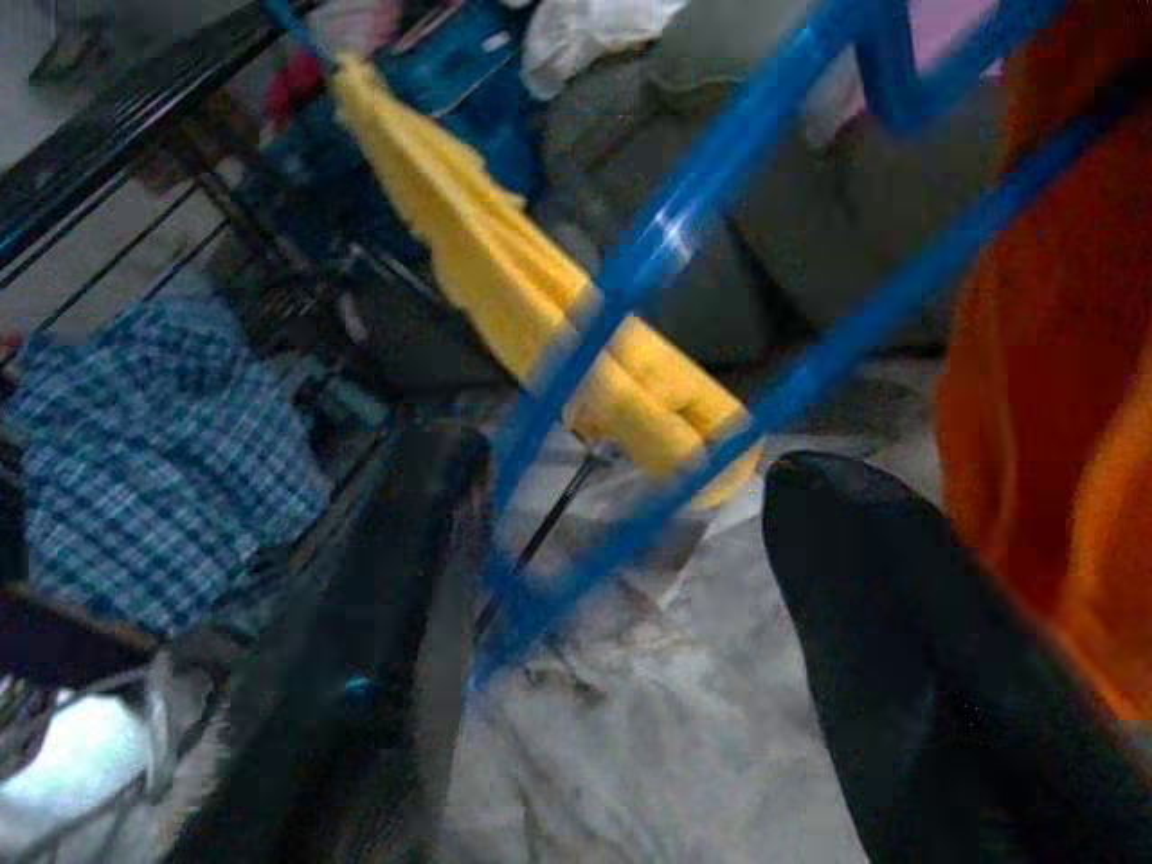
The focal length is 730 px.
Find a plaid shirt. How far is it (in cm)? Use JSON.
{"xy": [170, 467], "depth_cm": 49.8}
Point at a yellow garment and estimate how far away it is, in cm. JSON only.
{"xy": [477, 234], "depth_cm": 62.4}
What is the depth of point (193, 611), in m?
0.46
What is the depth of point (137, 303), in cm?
58.0
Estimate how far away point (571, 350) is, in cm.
12.5
